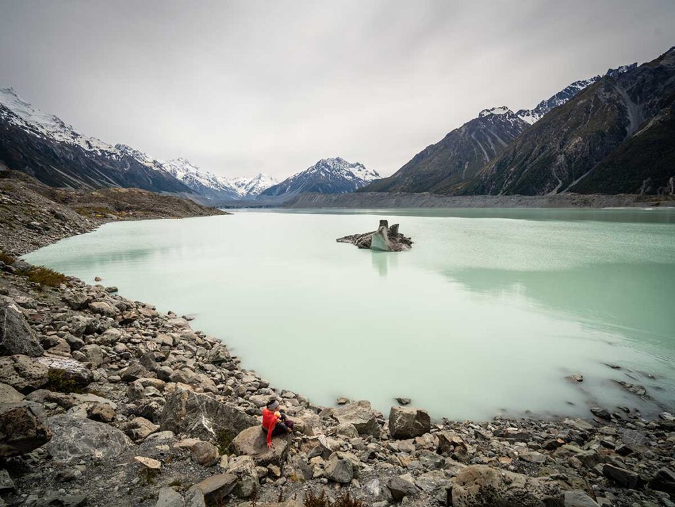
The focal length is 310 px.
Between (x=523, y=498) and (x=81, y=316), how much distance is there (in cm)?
1226

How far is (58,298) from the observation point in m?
12.3

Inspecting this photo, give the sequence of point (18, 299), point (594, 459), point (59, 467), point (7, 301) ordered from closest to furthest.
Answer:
point (59, 467) → point (594, 459) → point (7, 301) → point (18, 299)

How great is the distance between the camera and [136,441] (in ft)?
17.6

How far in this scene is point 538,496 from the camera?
415cm

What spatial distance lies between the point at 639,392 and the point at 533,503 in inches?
281

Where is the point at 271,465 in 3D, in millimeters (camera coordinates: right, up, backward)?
(-1059, -3422, -5062)

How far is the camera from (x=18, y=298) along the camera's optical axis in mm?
10672

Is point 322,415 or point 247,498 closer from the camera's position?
point 247,498

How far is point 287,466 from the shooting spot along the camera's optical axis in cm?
527

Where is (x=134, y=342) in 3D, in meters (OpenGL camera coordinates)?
(-6.49, -2.85, -10.01)

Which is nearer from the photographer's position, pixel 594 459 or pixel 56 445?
pixel 56 445

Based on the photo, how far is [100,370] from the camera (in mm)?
7680

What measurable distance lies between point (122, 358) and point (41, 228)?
44963 millimetres

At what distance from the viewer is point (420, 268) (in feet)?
85.3

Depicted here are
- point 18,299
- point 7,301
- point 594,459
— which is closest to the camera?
point 594,459

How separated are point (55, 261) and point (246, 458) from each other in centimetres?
3138

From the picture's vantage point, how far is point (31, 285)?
41.8 feet

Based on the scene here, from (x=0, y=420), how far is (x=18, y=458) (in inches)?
24.8

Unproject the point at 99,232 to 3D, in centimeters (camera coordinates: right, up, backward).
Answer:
(-4059, 366, -5356)

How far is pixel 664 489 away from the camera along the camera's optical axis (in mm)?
4820

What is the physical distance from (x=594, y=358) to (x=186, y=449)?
1233cm

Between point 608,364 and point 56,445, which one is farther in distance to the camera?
point 608,364
